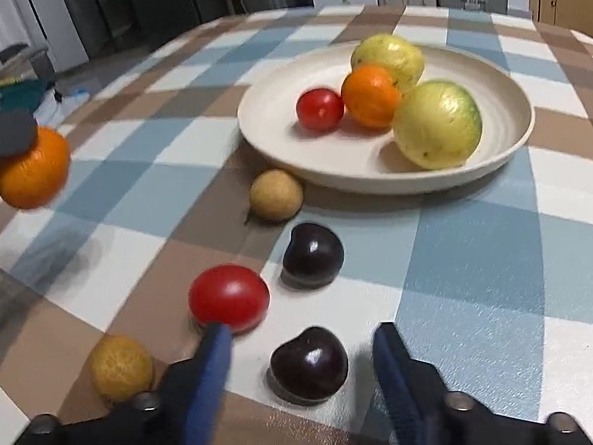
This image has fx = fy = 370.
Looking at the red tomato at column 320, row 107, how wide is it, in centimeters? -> 3.2
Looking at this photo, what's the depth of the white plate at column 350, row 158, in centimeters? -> 22.3
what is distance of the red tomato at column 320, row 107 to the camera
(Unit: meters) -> 0.229
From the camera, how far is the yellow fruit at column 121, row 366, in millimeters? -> 130
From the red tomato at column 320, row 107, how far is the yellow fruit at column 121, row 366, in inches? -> 7.5
